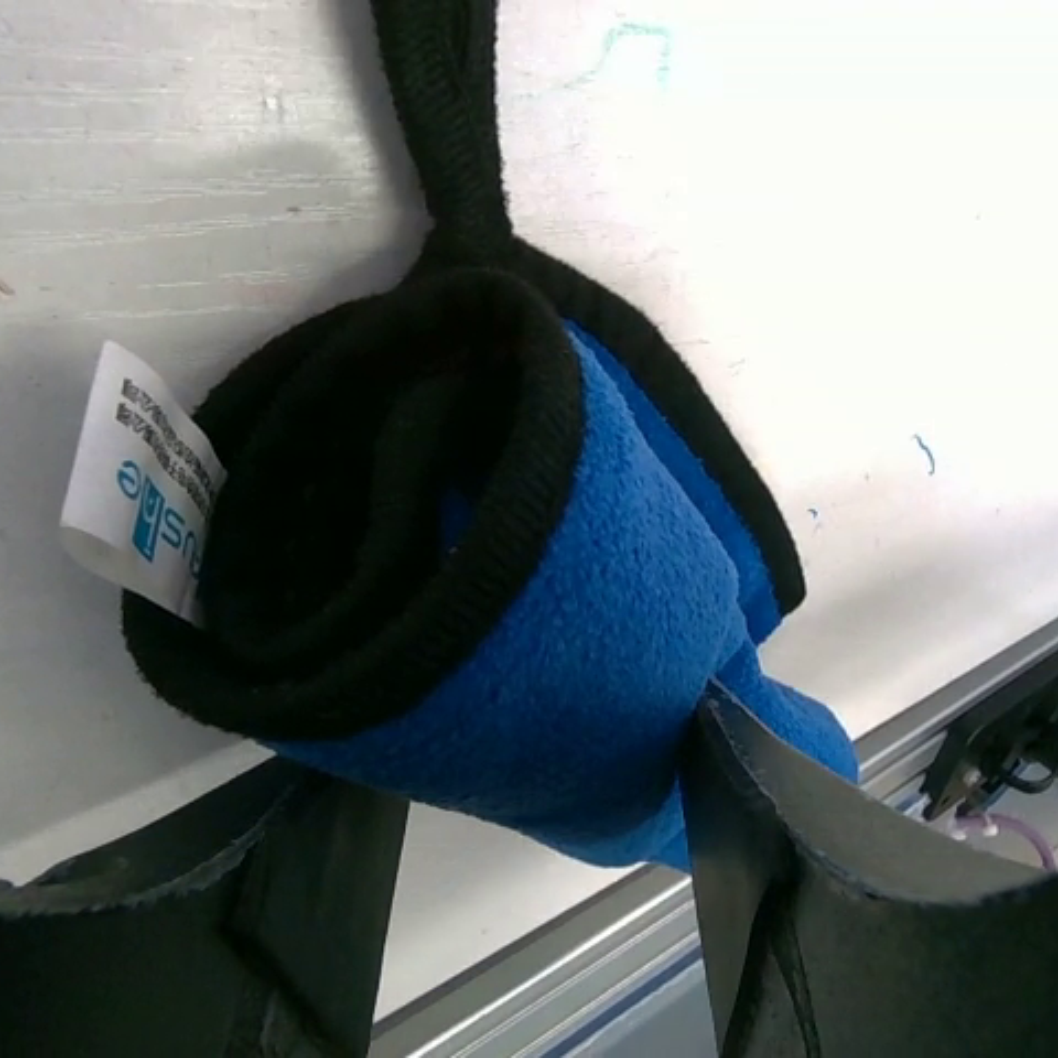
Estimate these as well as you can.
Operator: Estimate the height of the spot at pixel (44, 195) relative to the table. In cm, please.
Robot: It's 0.0 cm up.
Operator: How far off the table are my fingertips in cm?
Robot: The drop is 2.2 cm.
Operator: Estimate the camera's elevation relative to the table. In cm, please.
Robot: It's 10.6 cm up.
